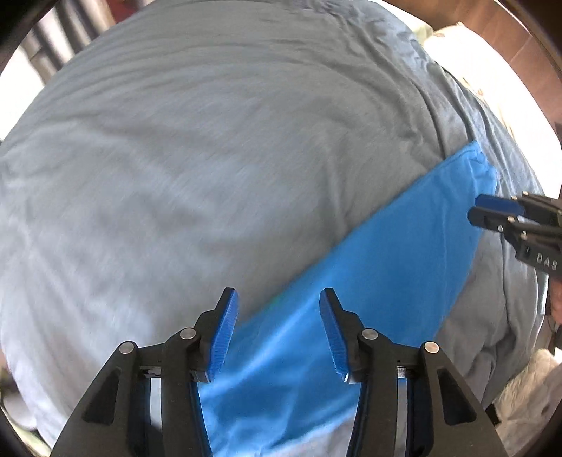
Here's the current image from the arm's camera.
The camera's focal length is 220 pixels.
The spot at pixel <178, 68> sits 28.0 cm from the camera.
From the lens, the spot at pixel <252, 333> is about 20.0 cm away.
From the lens, the spot at pixel <462, 236> is about 23.5 cm away.
The estimated depth of the spot at pixel <294, 77> from the camera is 28.3 cm.
The spot at pixel <249, 239> lies at a distance from the spot at pixel <294, 77> of about 27.9 cm.
As far as I can tell, the spot at pixel <249, 239> is 23.0 cm from the camera.
